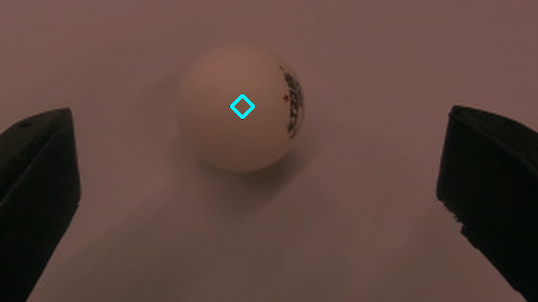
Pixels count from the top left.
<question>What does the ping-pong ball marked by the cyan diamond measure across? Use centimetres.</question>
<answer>About 3.6 centimetres</answer>
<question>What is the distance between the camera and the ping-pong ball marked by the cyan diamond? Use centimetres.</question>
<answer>About 11.6 centimetres</answer>
